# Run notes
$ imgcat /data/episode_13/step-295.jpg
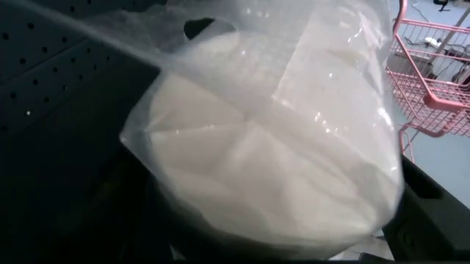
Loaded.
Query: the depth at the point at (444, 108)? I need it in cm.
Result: 59.4
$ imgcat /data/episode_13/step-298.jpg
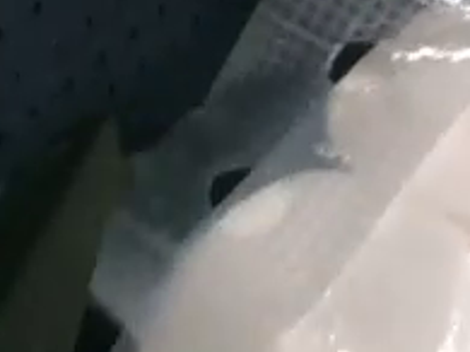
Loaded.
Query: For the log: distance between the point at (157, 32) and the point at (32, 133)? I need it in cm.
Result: 9.3
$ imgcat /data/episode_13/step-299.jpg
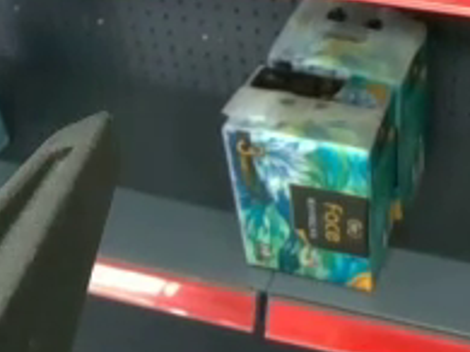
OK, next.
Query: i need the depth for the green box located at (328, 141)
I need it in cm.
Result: 64.2
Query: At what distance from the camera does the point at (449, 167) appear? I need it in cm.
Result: 86.5
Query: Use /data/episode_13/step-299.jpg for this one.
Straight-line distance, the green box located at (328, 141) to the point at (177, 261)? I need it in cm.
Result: 23.2
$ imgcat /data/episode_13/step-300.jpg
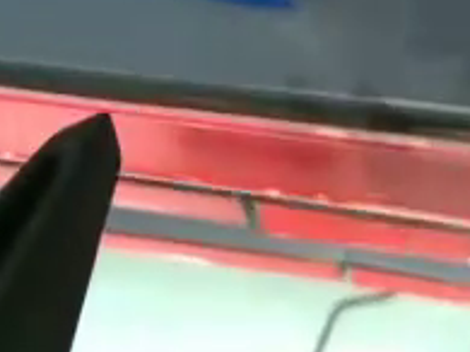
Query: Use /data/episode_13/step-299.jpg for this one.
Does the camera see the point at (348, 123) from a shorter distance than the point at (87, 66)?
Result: Yes.
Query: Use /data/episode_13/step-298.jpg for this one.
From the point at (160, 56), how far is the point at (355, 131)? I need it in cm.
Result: 29.0
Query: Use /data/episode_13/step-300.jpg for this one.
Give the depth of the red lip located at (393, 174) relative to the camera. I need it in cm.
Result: 24.2
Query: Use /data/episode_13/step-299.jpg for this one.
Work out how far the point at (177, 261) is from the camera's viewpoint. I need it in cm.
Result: 79.8
